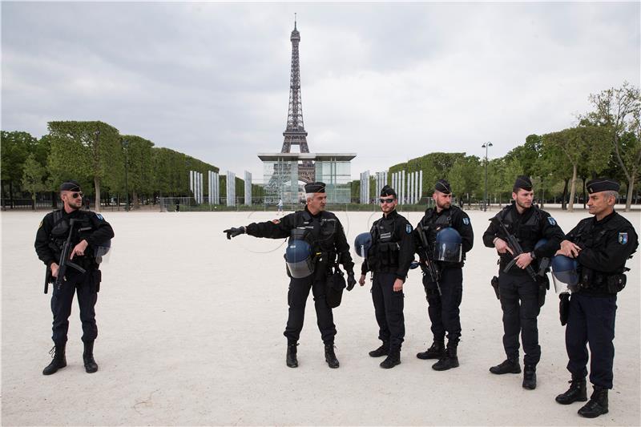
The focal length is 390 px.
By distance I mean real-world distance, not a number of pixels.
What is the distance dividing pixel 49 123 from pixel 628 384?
54.4 metres

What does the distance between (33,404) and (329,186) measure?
51.7 metres

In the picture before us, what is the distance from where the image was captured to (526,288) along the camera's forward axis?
446 centimetres

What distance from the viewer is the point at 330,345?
499cm

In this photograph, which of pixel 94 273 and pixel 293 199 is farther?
pixel 293 199

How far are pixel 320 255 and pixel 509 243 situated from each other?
2.26 meters

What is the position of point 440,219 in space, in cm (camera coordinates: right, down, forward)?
(156, 7, 512)

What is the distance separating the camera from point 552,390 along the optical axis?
4.29 m

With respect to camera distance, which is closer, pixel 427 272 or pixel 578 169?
pixel 427 272

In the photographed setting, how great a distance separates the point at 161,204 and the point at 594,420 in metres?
53.2

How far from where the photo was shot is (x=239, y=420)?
3660 mm

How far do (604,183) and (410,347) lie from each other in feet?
10.3

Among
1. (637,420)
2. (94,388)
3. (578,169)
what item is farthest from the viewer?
(578,169)

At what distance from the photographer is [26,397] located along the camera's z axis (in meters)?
4.12

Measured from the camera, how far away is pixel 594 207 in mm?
3947

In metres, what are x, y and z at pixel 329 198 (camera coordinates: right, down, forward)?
(1.27, -2.09, 53.94)

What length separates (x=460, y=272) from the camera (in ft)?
16.2

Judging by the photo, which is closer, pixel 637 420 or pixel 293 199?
pixel 637 420

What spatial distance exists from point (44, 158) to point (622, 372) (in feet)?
221

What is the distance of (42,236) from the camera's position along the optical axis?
487cm

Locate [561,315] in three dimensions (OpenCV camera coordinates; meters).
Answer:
(2.64, 1.11, 4.30)

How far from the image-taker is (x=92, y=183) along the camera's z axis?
5938 centimetres

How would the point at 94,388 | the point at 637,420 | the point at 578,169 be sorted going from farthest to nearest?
the point at 578,169 → the point at 94,388 → the point at 637,420
